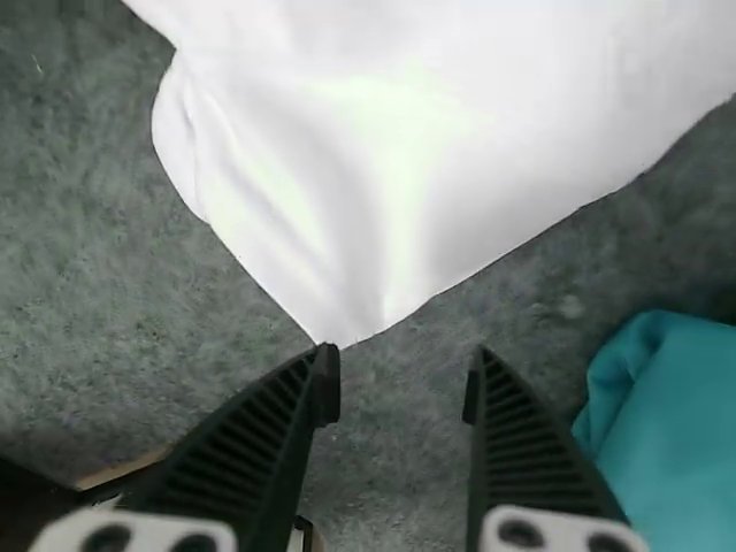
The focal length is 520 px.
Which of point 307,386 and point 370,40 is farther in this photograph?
point 370,40

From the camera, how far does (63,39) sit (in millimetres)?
160

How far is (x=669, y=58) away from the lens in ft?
0.534

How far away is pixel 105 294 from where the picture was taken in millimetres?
197

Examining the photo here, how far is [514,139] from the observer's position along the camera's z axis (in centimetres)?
17.4

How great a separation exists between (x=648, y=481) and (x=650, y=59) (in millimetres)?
147

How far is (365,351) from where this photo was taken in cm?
20.7

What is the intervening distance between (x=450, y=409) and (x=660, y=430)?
78mm

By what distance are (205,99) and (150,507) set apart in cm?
13.0

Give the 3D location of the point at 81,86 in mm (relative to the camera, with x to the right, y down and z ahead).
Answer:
(-95, -61, 166)

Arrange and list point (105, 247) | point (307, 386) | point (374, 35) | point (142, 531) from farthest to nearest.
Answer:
point (105, 247)
point (374, 35)
point (307, 386)
point (142, 531)

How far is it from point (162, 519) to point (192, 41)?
0.140m

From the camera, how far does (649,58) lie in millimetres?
163

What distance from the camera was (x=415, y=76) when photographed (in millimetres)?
165

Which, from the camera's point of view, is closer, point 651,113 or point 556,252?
point 651,113

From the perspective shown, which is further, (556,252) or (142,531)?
(556,252)

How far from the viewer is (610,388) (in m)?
0.199

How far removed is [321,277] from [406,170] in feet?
0.167

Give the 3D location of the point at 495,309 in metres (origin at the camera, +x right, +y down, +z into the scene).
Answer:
(0.045, 0.013, 0.200)

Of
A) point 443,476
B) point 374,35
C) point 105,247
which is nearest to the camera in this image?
point 374,35

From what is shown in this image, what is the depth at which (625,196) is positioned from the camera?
181mm

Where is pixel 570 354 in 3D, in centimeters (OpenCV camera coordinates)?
(7.7, 3.1, 20.8)

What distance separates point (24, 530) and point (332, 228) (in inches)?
8.56
